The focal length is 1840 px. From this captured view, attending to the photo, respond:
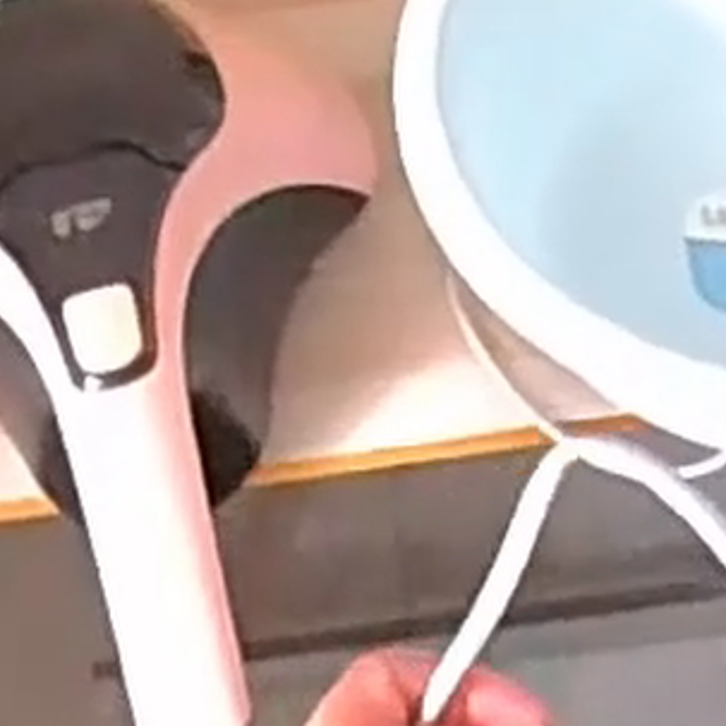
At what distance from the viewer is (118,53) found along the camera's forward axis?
67.5 cm

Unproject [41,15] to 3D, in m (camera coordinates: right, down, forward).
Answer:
(-0.120, -0.130, 0.689)

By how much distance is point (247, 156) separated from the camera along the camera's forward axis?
0.73 meters

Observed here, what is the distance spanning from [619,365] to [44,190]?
0.21 m

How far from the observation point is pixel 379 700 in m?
0.43

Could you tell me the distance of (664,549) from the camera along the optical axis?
1231mm

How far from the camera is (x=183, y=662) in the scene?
1.854 feet

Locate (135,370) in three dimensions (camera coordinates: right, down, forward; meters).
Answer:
(-0.072, 0.002, 0.596)

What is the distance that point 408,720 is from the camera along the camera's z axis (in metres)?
0.44

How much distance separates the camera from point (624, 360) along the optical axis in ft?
2.08

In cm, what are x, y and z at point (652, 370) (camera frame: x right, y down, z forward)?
(10.1, 0.3, 63.6)

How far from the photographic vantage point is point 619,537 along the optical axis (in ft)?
4.05

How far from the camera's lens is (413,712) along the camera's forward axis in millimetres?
437

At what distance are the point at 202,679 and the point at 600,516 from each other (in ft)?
2.31

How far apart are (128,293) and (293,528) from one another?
73.5 cm

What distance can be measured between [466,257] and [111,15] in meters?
0.17
